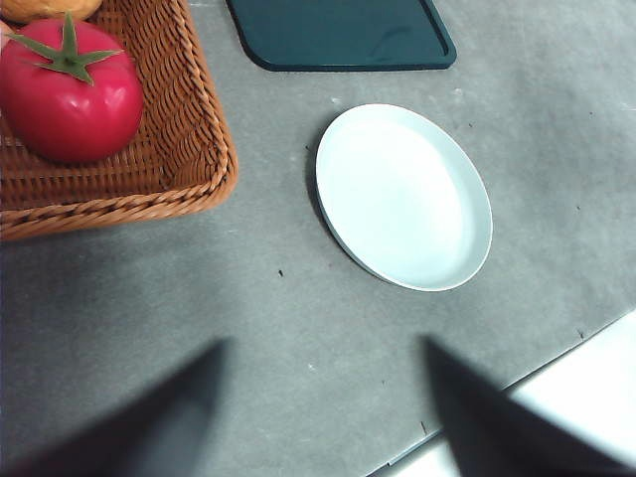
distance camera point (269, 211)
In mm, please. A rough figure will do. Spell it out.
three hundred sixty millimetres
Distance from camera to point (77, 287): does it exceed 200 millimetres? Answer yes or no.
yes
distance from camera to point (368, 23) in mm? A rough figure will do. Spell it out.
five hundred millimetres
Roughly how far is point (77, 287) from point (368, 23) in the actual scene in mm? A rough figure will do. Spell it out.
four hundred millimetres
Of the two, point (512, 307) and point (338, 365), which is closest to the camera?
point (338, 365)
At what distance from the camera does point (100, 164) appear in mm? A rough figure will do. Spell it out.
three hundred seven millimetres
